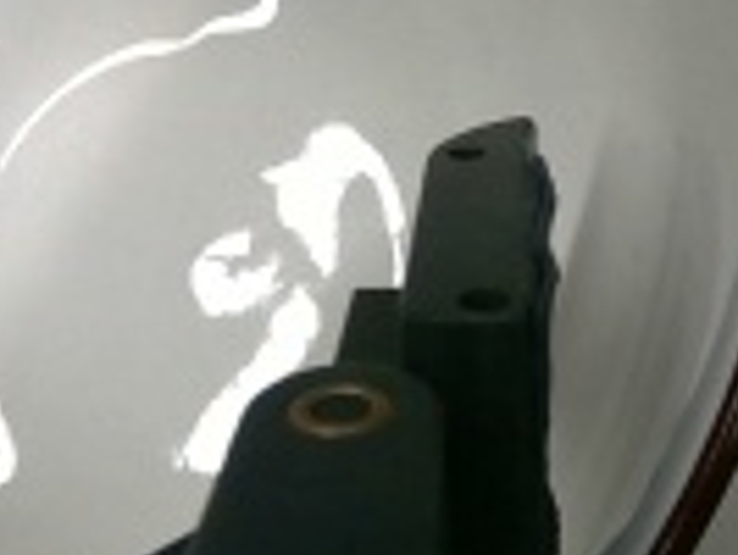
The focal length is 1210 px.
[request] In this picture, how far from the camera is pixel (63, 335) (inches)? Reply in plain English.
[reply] Pixel (63, 335) lies at roughly 5.8 in from the camera.
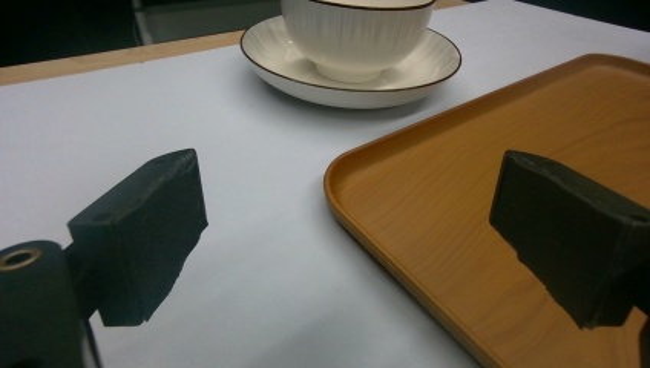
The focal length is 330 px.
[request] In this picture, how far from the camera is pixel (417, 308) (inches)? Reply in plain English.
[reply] Pixel (417, 308) lies at roughly 5.3 in from the camera.
